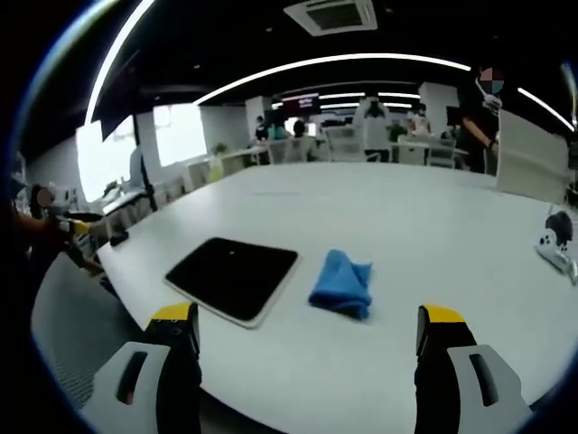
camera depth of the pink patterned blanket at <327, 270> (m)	Not visible.
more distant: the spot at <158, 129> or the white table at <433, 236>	spot at <158, 129>
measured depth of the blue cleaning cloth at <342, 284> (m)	0.219
